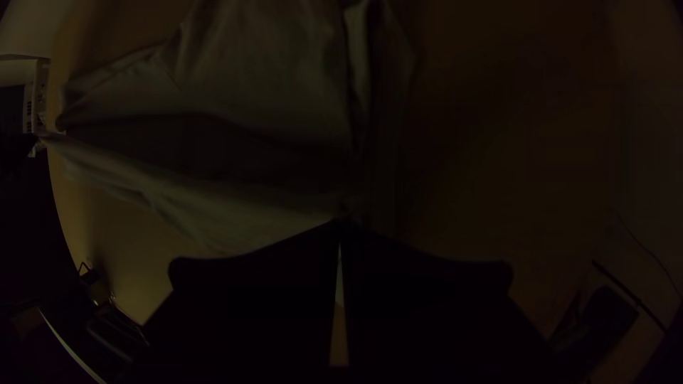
- What's the z-distance of the point at x=226, y=180 from the camera?
- 178 millimetres
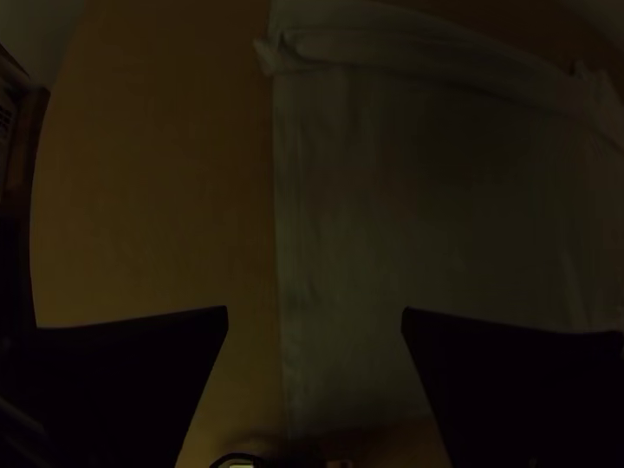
- What's the z-distance of the point at x=311, y=198 from the camera?
- 229 millimetres
